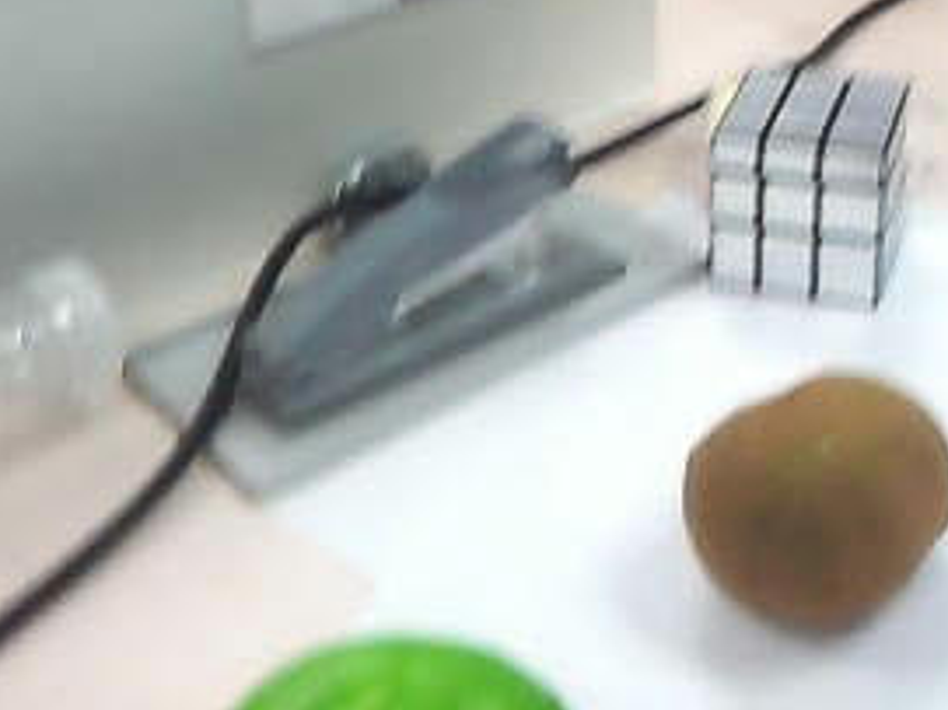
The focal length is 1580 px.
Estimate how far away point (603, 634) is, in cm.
40.0
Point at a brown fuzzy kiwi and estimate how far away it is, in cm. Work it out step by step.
Pixel: (816, 491)
Edge pixels: (726, 588), (912, 403)
Size in the image = sqrt((912 - 726)^2 + (588 - 403)^2) = 262 px
Real size ≈ 6.5 cm
Depth = focal length * real size / size in the image = 1580 * 6.5 / 262 = 39.2 cm
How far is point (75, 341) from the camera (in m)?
0.47
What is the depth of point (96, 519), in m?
0.45
